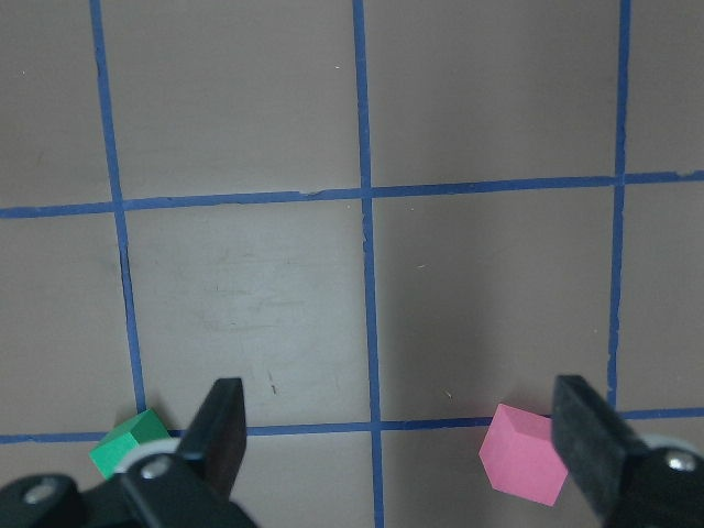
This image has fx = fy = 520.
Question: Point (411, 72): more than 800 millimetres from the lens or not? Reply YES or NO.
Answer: NO

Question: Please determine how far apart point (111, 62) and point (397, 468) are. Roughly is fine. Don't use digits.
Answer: Four hundred seventy-eight millimetres

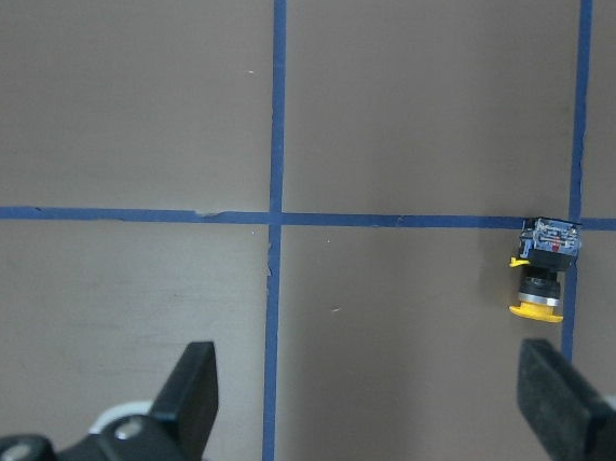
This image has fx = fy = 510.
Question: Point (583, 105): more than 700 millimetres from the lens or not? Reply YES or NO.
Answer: NO

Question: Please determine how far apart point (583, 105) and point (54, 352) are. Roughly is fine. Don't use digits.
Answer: Four hundred sixty-two millimetres

